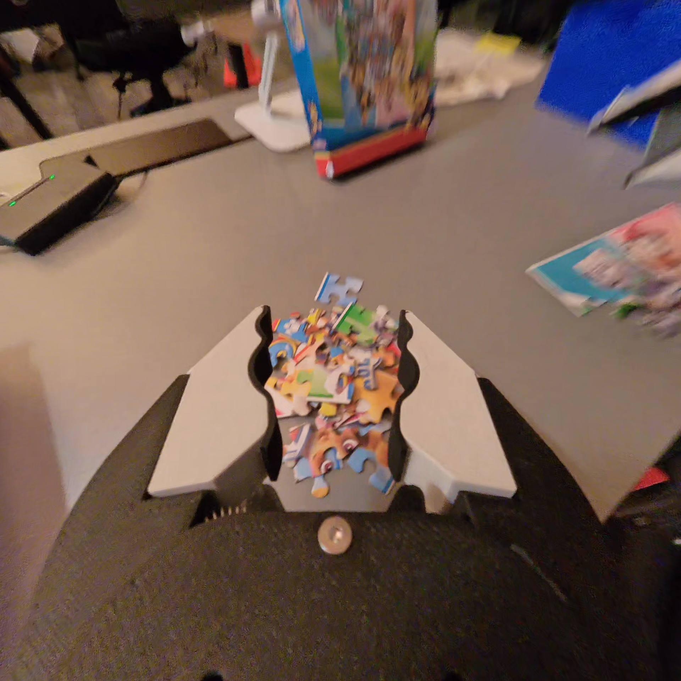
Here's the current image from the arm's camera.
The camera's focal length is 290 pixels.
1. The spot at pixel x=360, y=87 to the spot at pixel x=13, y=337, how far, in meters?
approx. 0.432 m
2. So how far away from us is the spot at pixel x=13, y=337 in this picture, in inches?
approx. 10.0 in
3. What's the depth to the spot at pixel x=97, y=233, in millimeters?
approx. 326 mm
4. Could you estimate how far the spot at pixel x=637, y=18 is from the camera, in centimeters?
approx. 48.1 cm
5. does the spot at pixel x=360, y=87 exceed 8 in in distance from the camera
yes
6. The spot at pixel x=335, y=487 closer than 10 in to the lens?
yes
